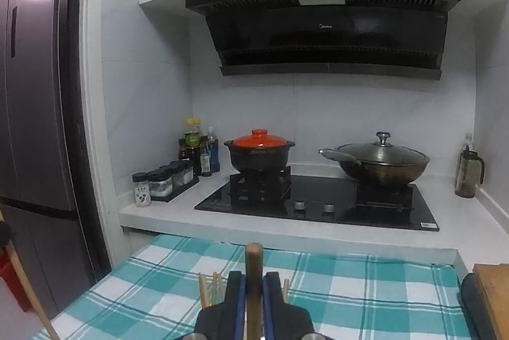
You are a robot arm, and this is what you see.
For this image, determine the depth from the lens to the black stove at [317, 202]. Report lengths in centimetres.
Around 98.8 cm
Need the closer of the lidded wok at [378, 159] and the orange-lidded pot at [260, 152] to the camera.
The lidded wok
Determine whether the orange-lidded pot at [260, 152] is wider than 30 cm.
No
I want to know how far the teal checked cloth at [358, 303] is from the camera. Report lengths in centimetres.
Around 59.6 cm
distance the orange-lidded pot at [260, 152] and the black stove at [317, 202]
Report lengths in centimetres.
Around 25.0 cm
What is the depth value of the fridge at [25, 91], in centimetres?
Around 91.0 cm
